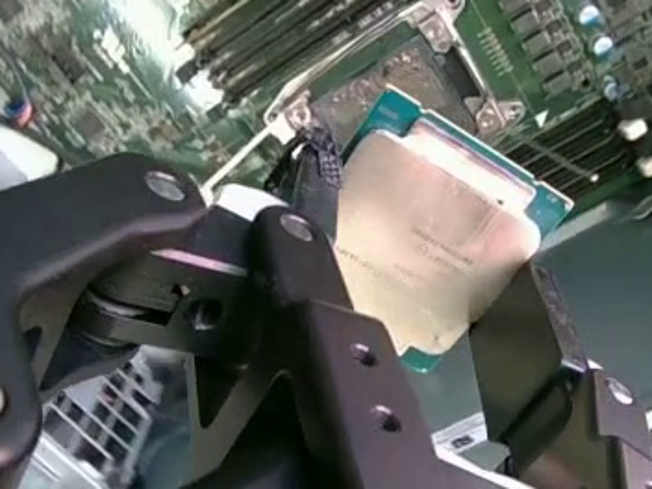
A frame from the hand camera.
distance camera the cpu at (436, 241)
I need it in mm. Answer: 152 millimeters or so.
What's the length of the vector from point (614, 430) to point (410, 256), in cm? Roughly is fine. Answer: It comes to 6 centimeters.
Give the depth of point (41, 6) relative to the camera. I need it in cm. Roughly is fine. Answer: Somewhere near 33 centimeters.
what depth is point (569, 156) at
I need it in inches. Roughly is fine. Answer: Approximately 13 inches.
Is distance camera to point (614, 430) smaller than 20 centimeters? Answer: Yes
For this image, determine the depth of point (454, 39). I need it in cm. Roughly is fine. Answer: Roughly 32 centimeters from the viewpoint.
